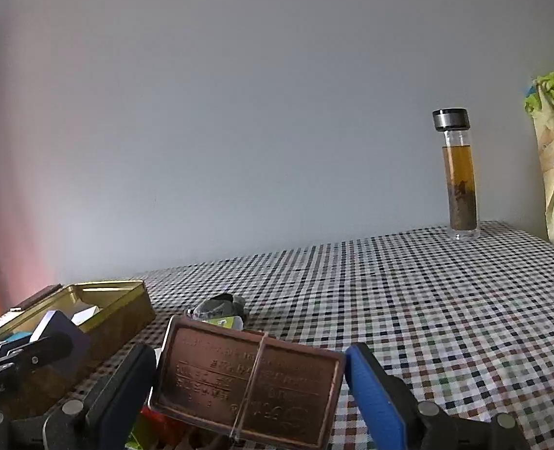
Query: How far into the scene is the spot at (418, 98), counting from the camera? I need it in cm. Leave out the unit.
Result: 48.7
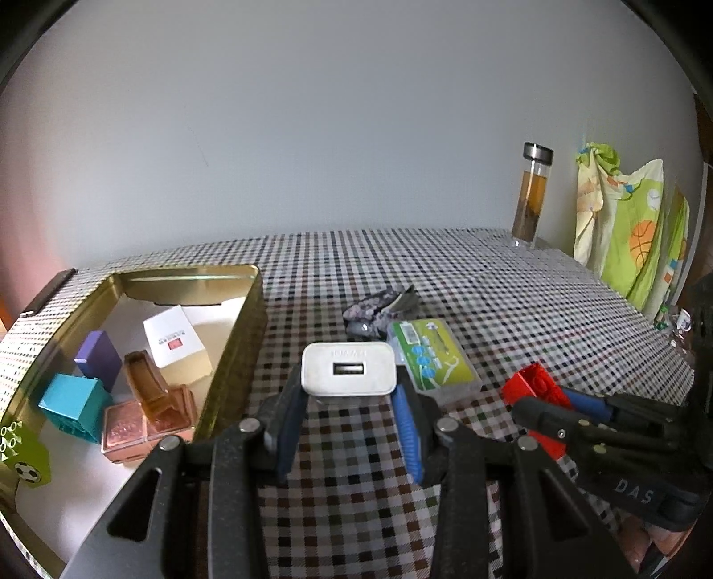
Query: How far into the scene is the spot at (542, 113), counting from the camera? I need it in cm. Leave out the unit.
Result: 38.3
